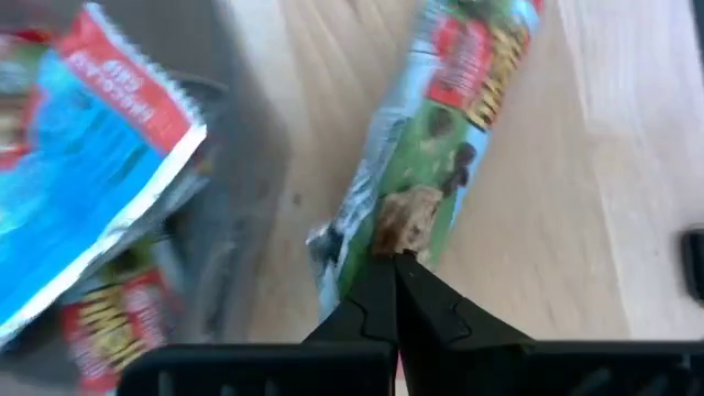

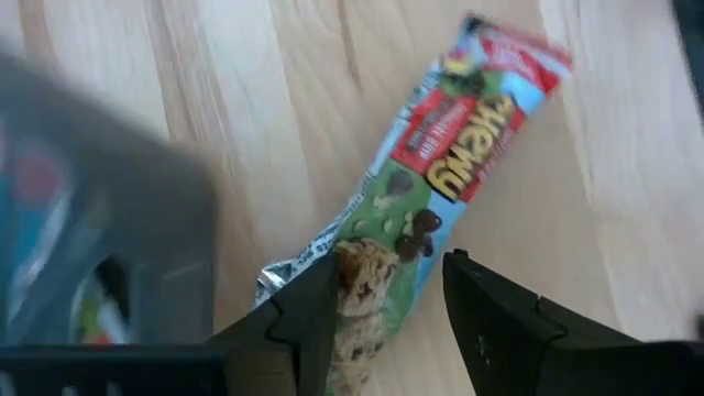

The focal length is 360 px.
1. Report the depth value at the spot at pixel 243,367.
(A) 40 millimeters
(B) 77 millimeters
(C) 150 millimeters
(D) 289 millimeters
(A)
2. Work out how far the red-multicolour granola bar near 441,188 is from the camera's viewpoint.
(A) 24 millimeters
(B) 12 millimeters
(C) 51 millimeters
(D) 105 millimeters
(D)
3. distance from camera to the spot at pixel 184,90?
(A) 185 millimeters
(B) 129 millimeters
(B)
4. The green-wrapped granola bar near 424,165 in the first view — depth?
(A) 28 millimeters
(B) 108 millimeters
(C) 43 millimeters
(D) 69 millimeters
(B)
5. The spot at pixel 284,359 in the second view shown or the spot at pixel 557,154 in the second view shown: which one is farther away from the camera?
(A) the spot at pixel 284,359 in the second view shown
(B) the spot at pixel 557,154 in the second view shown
(B)
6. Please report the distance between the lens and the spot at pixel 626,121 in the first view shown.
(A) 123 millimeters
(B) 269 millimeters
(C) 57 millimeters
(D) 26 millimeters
(A)
